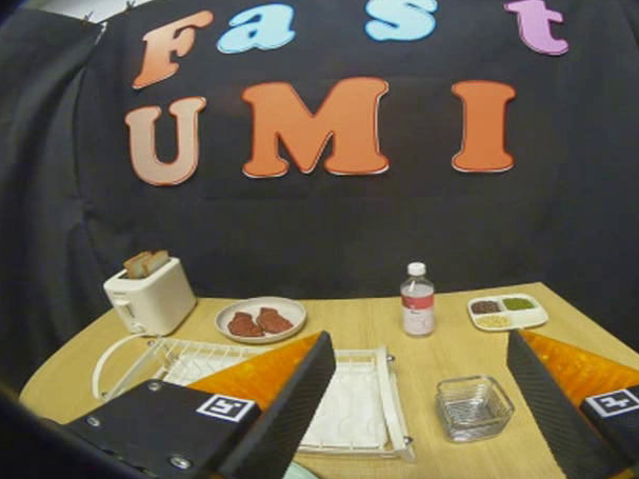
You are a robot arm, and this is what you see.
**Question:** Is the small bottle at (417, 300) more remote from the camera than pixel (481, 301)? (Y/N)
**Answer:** N

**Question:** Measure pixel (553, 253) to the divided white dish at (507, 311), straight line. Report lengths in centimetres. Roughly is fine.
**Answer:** 28 centimetres

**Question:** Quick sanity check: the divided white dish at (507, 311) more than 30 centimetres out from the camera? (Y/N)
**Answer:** Y

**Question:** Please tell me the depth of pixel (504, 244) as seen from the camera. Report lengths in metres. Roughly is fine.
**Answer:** 0.78 metres

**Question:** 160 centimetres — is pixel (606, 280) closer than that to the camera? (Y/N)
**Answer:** Y

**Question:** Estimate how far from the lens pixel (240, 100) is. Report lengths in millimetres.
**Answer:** 813 millimetres

